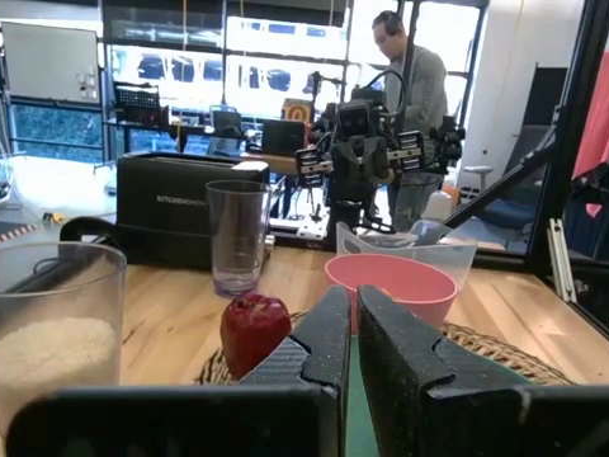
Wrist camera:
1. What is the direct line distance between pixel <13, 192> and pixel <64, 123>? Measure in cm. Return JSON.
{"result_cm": 110.2}
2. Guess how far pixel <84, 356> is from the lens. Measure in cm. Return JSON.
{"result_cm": 23.9}
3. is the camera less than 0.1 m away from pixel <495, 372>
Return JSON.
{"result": true}
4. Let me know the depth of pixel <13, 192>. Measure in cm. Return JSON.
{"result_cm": 421.4}
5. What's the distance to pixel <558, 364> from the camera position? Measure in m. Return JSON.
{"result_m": 0.457}
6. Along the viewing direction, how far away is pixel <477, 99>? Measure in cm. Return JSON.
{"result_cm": 474.7}
